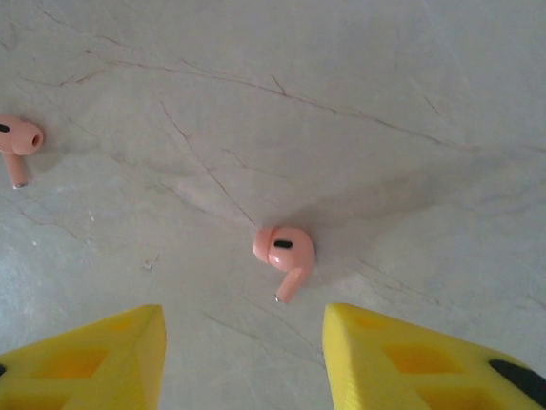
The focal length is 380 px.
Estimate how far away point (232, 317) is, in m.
0.158
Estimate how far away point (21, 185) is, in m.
0.163
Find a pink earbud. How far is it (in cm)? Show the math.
Pixel: (13, 137)
Edges: (3, 154), (41, 130)
Apparent span = √((41 - 3)² + (154 - 130)²) = 45 px
True span ≈ 1.8 cm
Distance = focal length · true span / apparent span = 380 · 1.8 / 45 = 15.2 cm
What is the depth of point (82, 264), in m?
0.174
